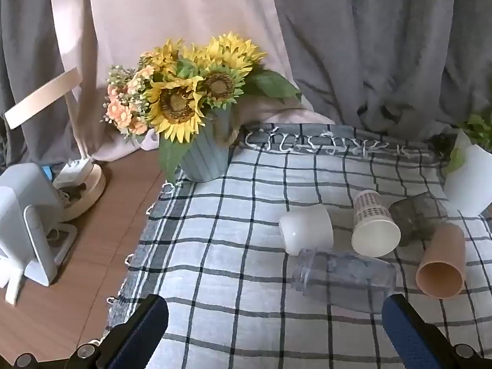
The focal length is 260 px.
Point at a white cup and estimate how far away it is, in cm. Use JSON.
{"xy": [304, 227], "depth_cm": 34.7}
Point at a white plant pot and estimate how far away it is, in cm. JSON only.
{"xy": [476, 182], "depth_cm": 37.5}
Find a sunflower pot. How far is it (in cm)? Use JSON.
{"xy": [205, 160], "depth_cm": 46.5}
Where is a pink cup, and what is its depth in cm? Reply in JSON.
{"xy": [441, 272], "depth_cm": 33.4}
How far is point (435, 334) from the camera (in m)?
0.072
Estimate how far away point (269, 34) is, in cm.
42.2
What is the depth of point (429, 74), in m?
0.369
